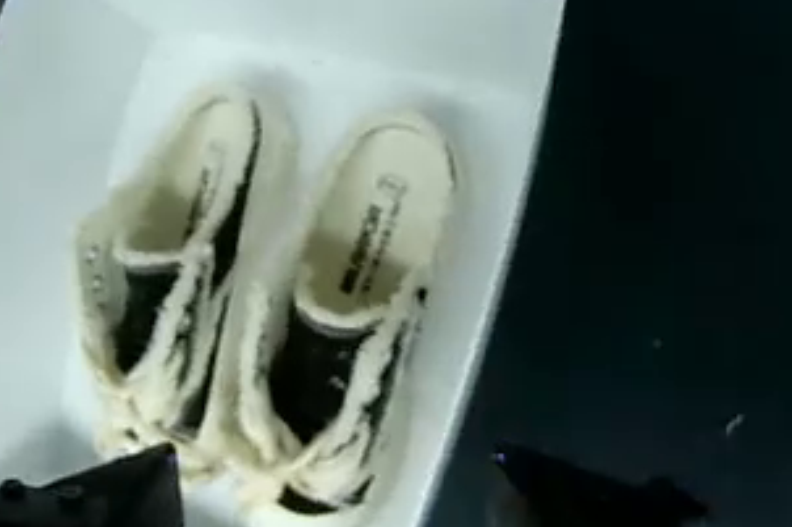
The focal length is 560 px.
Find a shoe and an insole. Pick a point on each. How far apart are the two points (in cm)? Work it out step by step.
Shoe: pixel (326, 334), depth ≈ 25.5 cm
Insole: pixel (378, 224), depth ≈ 29.9 cm
Gap in the image plane ≈ 6.0 cm
Depth gap = 29.9 − 25.5 = 4.4 cm
Straight-line distance = √(gap in the image plane² + depth gap²) = √(6.0² + 4.4²) = 7.4 cm
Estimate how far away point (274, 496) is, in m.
0.277
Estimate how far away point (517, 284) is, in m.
0.306
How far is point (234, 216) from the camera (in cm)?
29.7
